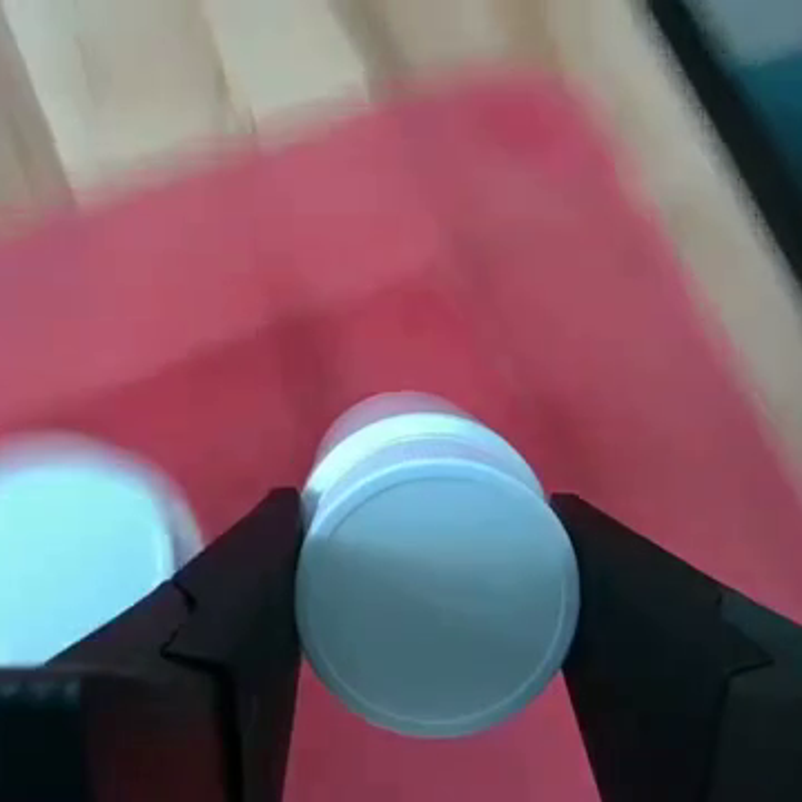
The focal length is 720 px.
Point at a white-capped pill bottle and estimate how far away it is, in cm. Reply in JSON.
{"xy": [437, 569], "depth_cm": 9.0}
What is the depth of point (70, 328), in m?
0.18
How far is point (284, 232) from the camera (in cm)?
19.4
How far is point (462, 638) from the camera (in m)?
0.09
